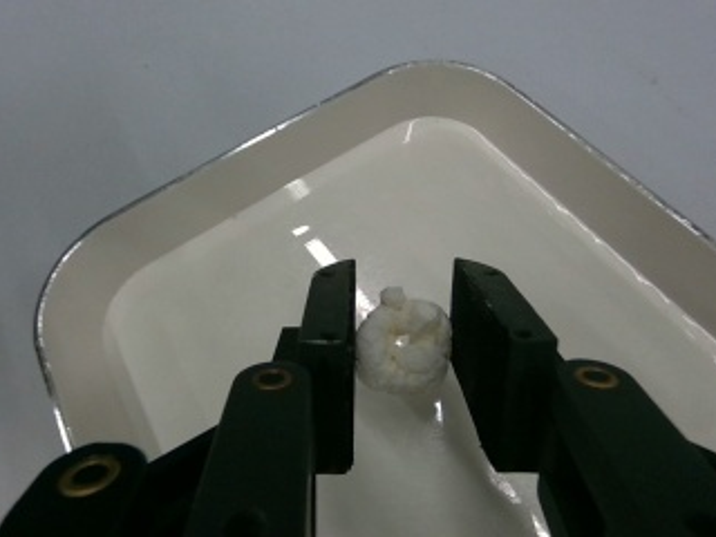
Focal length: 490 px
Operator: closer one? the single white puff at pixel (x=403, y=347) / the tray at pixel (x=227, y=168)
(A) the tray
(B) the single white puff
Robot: B
